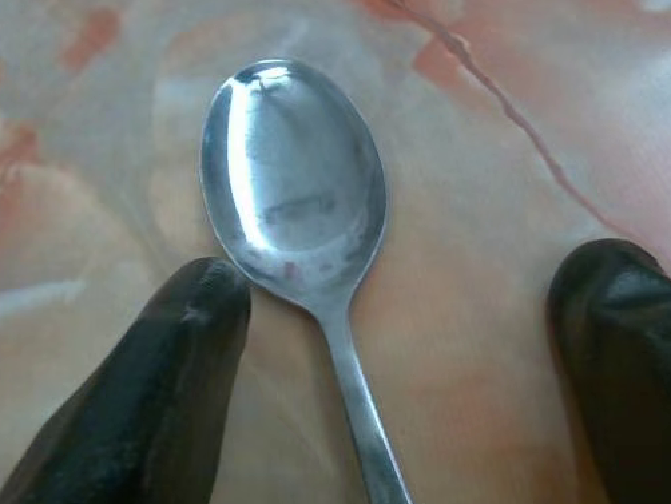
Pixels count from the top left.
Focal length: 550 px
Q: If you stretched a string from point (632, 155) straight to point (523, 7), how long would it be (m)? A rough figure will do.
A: About 0.05 m
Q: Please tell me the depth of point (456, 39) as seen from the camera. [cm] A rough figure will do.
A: About 15 cm
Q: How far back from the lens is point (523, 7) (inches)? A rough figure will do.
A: About 6 in
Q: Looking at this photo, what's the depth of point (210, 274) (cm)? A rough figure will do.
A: About 9 cm
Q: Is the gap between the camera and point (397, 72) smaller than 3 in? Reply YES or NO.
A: NO
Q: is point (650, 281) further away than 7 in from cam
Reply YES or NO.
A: NO
